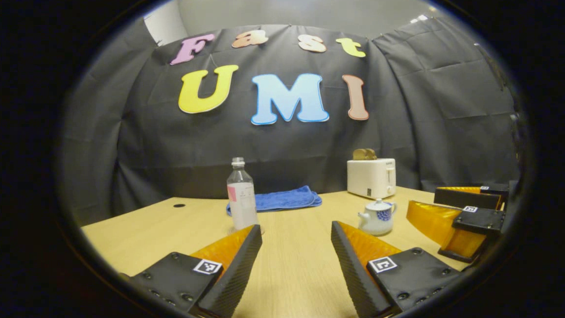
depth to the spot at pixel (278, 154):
0.697 metres.
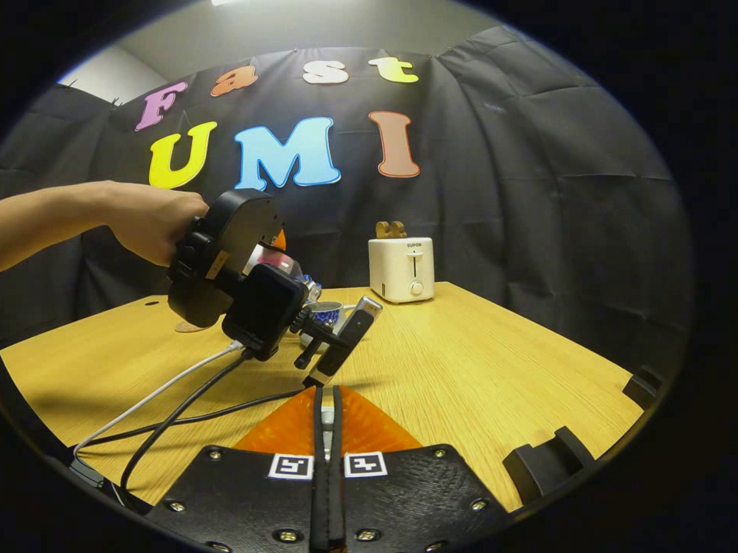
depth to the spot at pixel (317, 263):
0.722 metres.
